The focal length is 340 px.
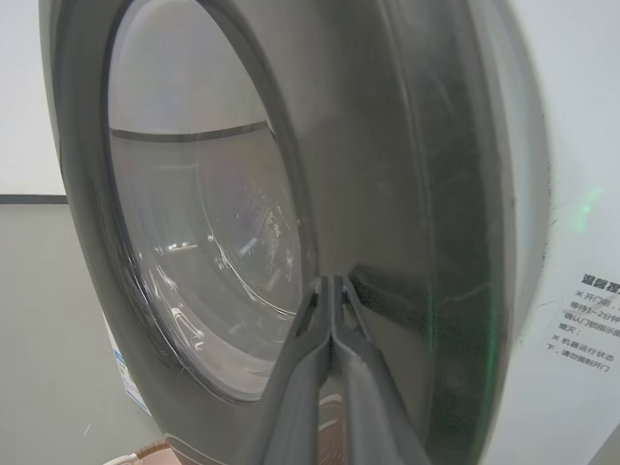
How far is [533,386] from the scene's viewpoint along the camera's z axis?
7.59 inches

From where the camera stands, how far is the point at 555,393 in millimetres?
179

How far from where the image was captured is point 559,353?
174 mm

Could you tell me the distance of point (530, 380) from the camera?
0.639ft

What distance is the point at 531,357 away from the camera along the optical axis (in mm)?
196
